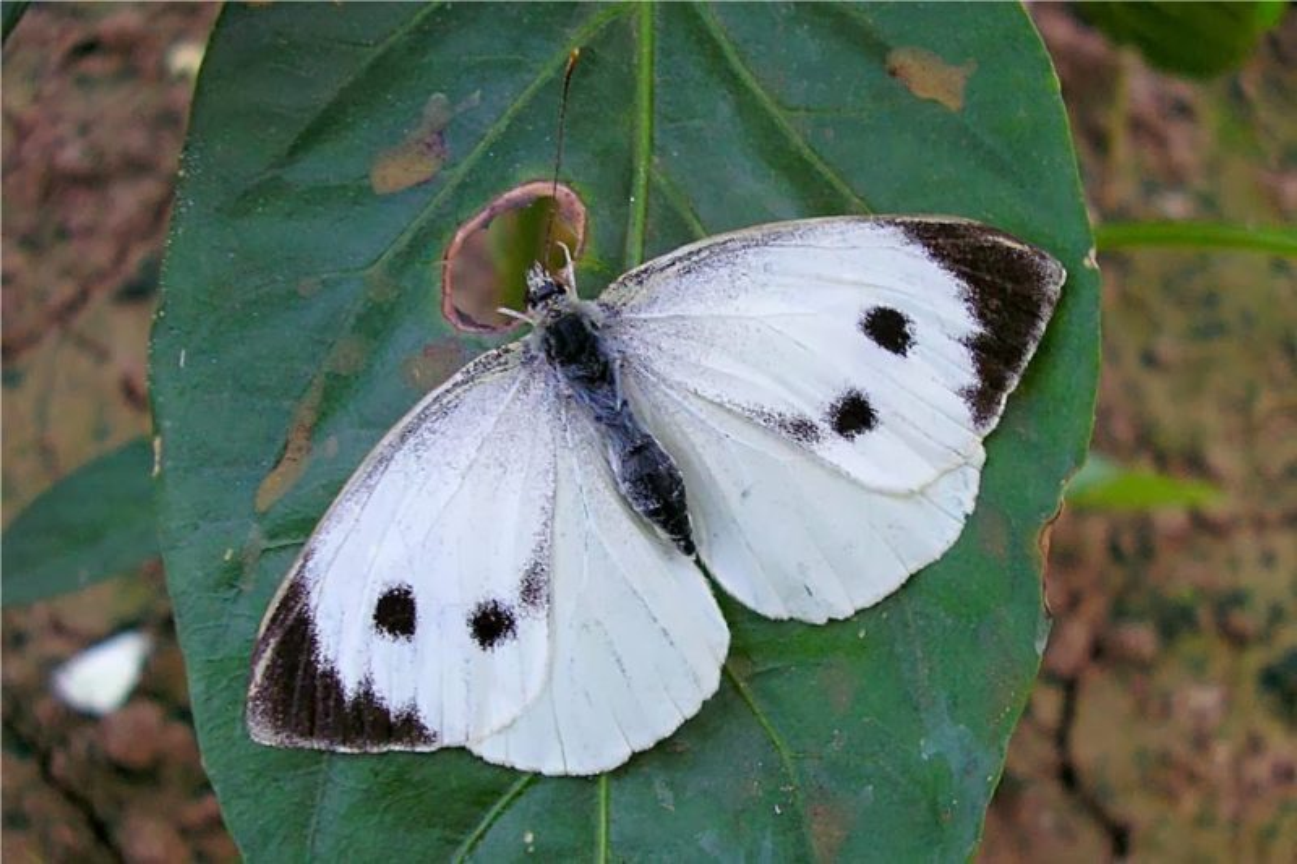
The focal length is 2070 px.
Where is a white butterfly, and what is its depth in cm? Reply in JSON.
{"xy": [650, 483], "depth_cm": 13.5}
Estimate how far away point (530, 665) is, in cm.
13.1
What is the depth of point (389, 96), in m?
0.14
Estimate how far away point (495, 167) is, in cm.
14.0
